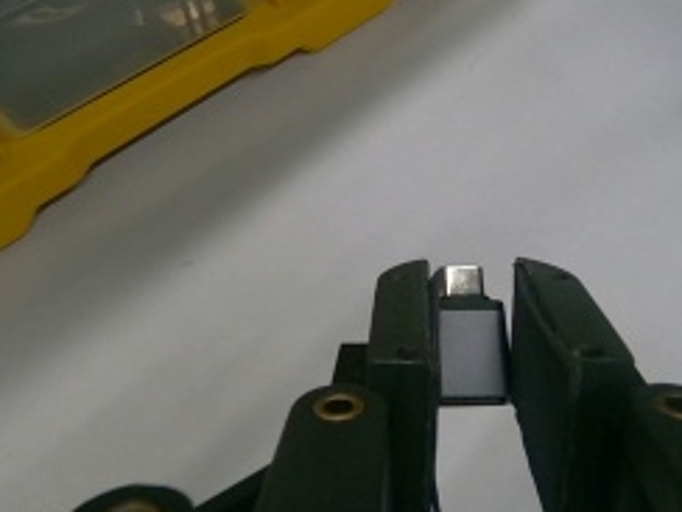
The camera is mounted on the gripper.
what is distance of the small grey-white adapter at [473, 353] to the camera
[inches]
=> 3.5 inches
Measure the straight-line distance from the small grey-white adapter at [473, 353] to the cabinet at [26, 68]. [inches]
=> 7.3 inches
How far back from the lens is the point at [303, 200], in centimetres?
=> 23.5 centimetres
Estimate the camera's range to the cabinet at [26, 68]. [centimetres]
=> 20.9 centimetres
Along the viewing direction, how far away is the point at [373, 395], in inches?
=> 2.8 inches
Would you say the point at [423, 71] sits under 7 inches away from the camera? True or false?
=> False
